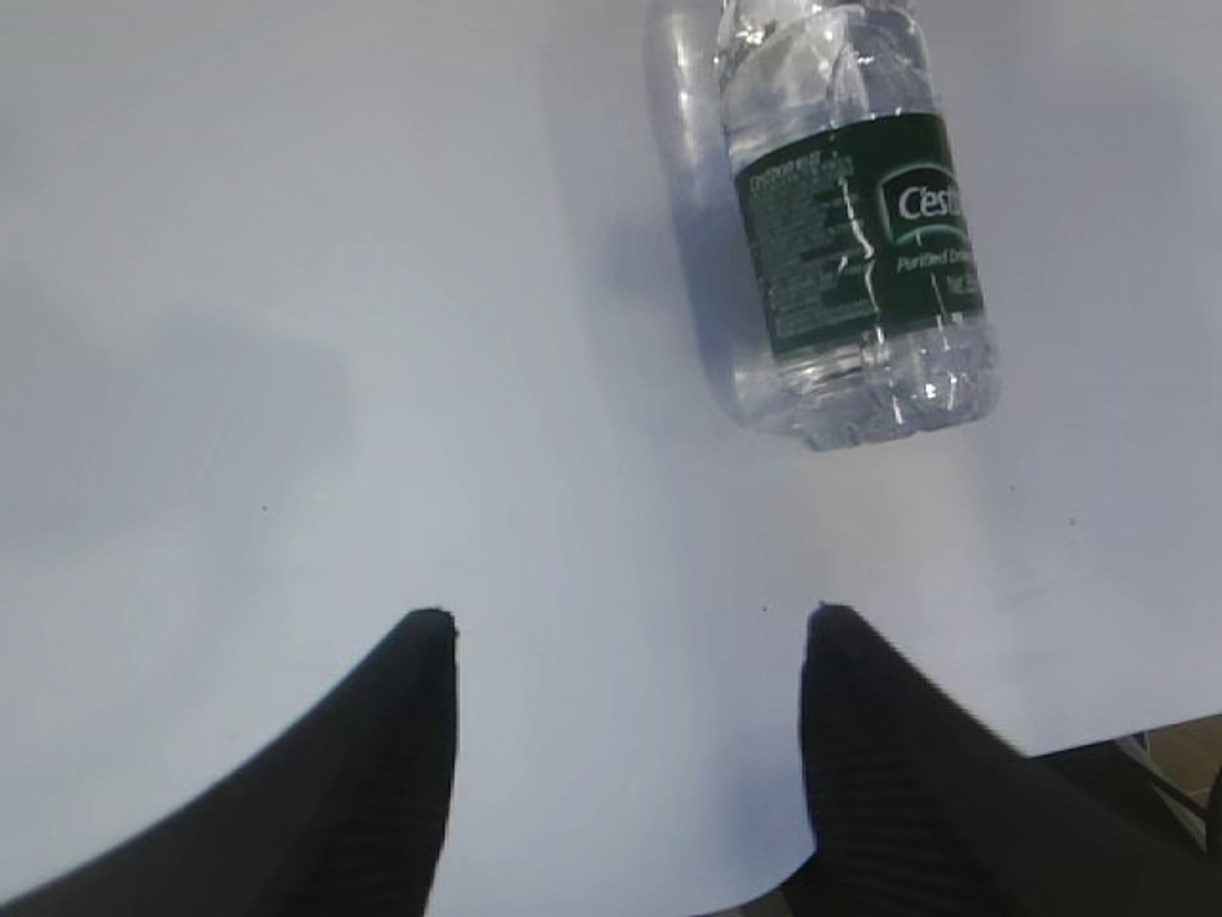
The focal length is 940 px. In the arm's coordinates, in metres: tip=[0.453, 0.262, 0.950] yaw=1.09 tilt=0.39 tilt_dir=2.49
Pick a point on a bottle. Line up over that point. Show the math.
Bottle: pixel (884, 354)
Where the gripper would land: (581, 537)
Error right in the image ≈ 0.077 m
Error up in the image ≈ 0.054 m
Image right, in the arm's axes = (cos(yaw), sin(yaw)) = (cos(1.09), sin(1.09)) = (0.462, 0.887)
Image up, in the arm's axes = (-sin(yaw), cos(yaw)) = (-0.887, 0.462)
Move = error right * image right + error up * image up = 0.077 * (0.462, 0.887) + 0.054 * (-0.887, 0.462) = (-0.012, 0.093) m
Goal = tip + move = (0.453, 0.262) + (-0.012, 0.093) = (0.441, 0.355) m
Distance to move = sqrt((-0.012)^2 + 0.093^2) = 0.094 m
Lined up to begin with (within 0.02 m)? 0.094 >= 0.02, so no
